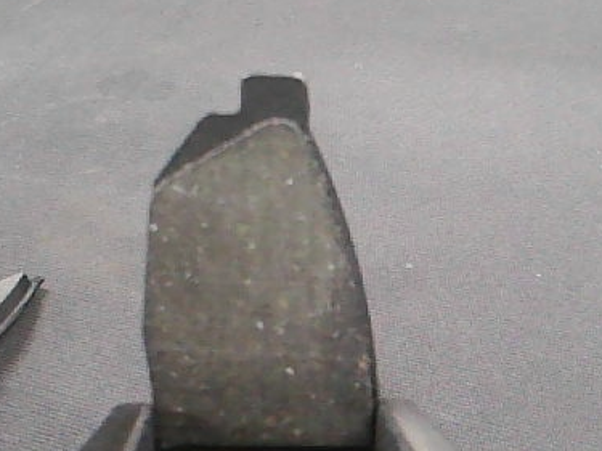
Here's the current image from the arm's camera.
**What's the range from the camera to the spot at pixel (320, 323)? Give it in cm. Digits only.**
12.2

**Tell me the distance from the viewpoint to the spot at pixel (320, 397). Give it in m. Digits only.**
0.122

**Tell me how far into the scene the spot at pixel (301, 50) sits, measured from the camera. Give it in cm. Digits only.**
68.3

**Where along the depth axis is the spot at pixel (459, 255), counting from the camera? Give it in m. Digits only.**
0.479

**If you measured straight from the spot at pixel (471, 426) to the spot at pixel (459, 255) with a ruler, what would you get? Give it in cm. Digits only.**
12.2

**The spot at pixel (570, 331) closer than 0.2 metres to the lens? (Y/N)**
N

